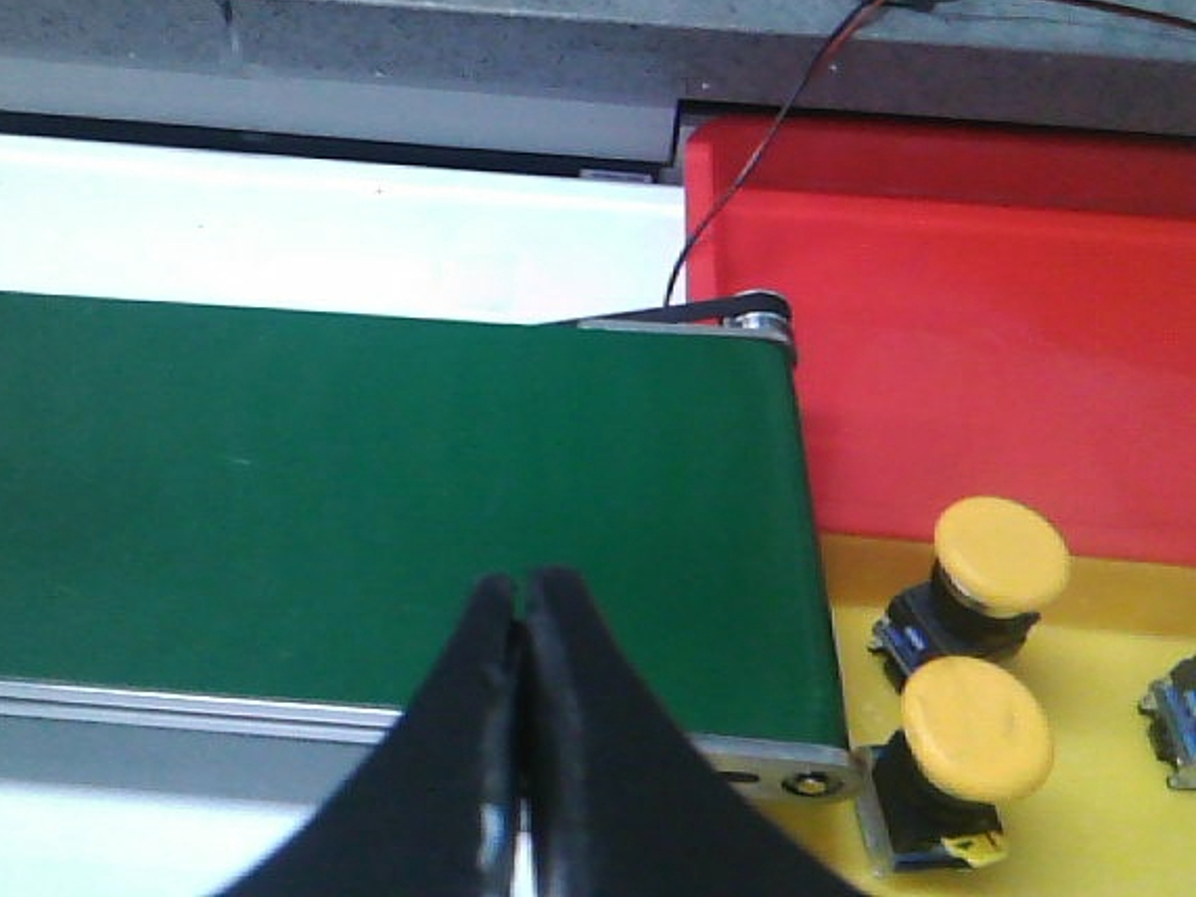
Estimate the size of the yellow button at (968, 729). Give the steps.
Physical size ≈ 3.6 cm
Opposite edges: (904, 729), (1048, 729)
Apparent size = 1048 - 904 = 144 px
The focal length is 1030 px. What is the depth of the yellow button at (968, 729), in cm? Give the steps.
Distance = focal length · physical size / apparent size = 1030 · 3.6 / 144 = 25.8 cm
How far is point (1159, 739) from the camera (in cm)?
33.7
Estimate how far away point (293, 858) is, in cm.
6.4
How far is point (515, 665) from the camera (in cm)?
9.1
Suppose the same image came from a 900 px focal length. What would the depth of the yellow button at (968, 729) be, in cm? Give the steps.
Distance = focal length · physical size / apparent size = 900 · 3.6 / 144 = 22.5 cm
